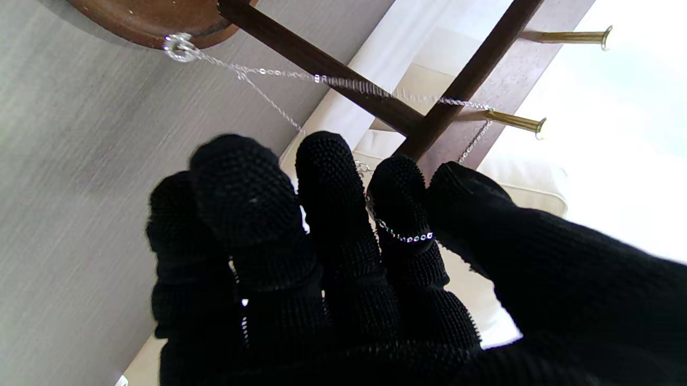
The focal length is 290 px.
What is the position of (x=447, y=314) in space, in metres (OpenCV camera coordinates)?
(0.031, 0.039, 0.092)

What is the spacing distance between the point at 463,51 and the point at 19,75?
0.360 meters

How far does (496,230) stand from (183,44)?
0.195 metres

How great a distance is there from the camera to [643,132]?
269 mm

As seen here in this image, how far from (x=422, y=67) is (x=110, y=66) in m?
0.289

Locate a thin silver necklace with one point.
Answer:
(269,71)

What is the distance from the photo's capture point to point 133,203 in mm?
237

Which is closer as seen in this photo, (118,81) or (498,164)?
(118,81)

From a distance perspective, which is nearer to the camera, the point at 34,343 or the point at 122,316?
the point at 34,343

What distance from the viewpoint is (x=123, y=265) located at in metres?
0.266

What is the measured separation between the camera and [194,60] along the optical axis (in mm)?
207

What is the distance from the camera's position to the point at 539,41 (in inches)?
5.45

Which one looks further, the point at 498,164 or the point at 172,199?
the point at 498,164

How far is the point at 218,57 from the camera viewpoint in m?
0.225

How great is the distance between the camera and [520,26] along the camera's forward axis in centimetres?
12.7

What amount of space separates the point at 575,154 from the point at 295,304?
0.309 metres

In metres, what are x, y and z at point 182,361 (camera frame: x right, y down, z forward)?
(-0.043, 0.044, 0.075)

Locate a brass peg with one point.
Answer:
(514, 121)

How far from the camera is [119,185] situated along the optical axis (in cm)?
21.7
